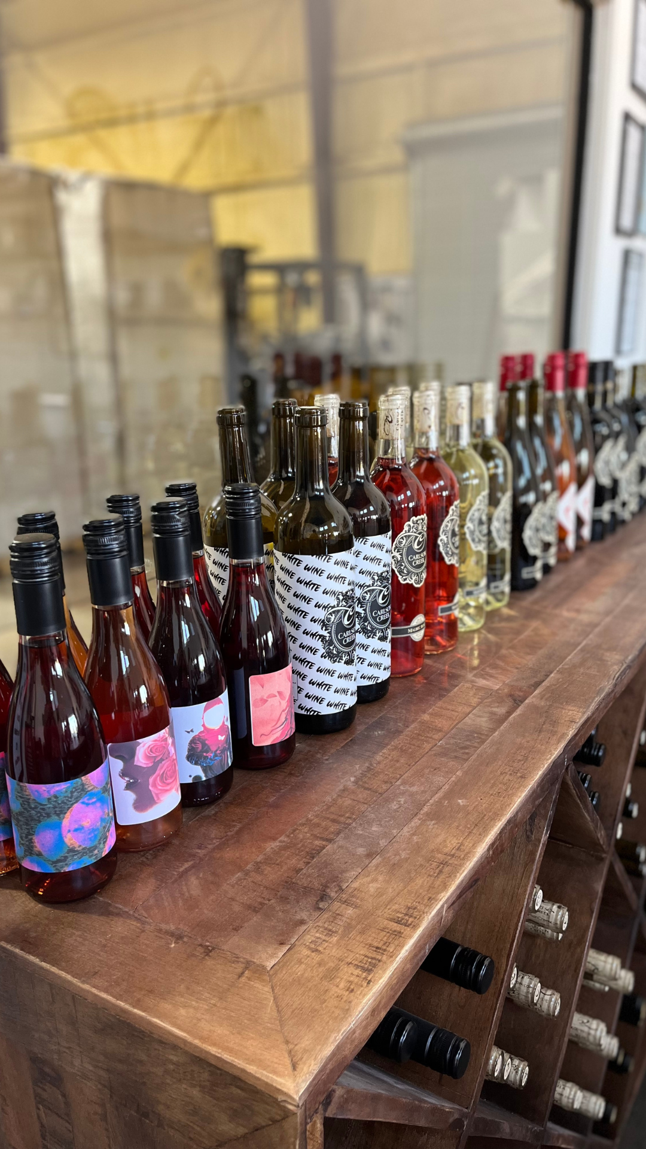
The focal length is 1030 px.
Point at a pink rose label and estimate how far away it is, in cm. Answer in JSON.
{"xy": [144, 778], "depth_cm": 82.7}
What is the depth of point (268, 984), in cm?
70.7
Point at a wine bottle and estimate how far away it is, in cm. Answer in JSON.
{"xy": [129, 696], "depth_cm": 82.6}
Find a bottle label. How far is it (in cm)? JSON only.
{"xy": [319, 629], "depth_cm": 97.1}
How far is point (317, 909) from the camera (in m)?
0.77
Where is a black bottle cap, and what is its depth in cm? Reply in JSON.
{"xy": [37, 584], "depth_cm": 73.4}
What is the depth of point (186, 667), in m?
0.87
